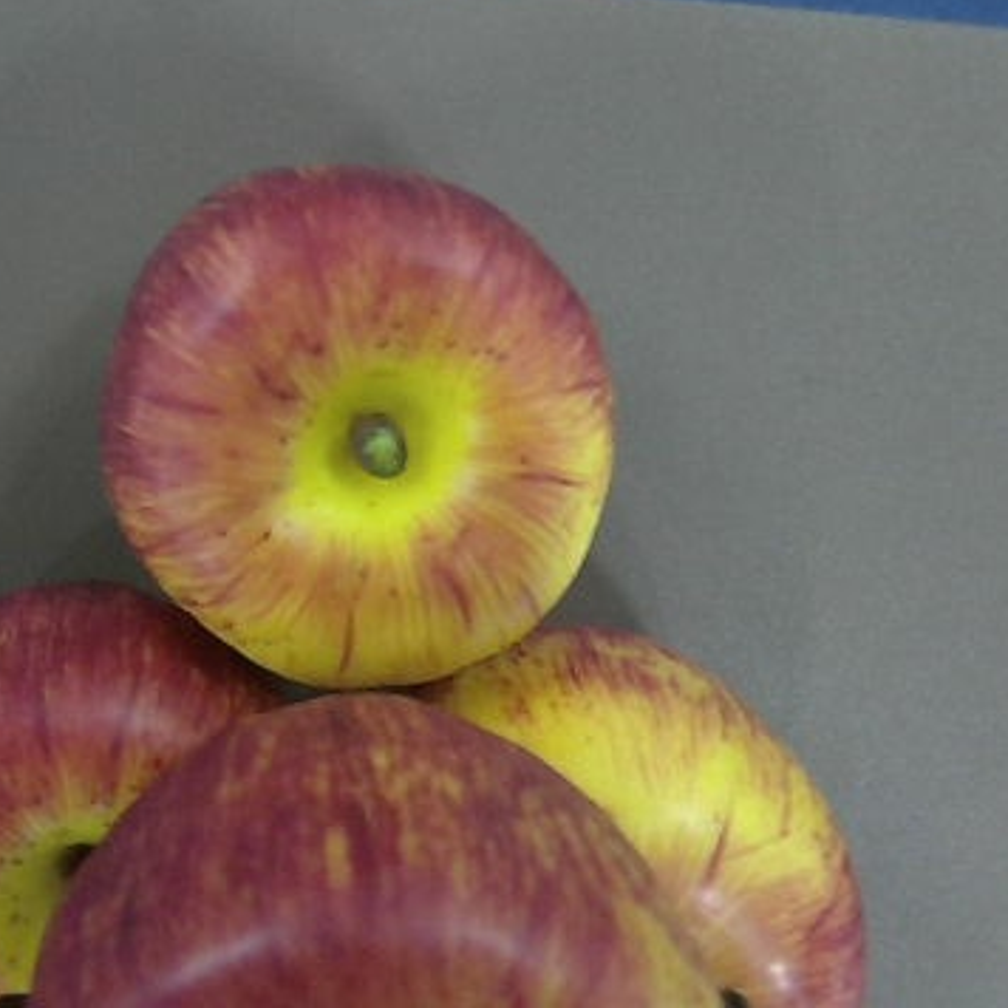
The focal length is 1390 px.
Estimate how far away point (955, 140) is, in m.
0.221
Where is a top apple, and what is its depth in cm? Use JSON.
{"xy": [358, 411], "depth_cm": 16.3}
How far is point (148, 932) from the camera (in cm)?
12.5
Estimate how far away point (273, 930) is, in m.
0.122
